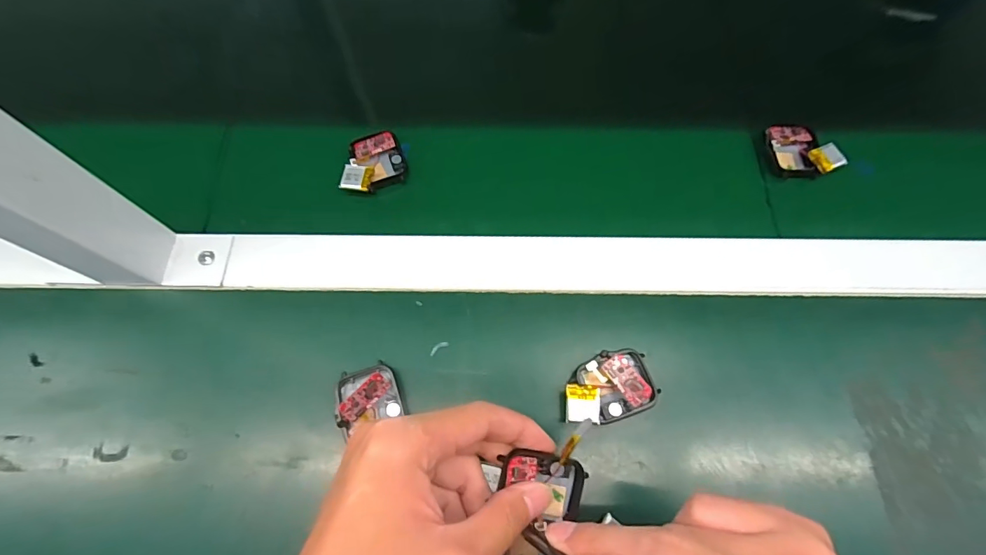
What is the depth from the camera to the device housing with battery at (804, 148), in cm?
34.5
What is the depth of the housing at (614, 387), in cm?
27.5
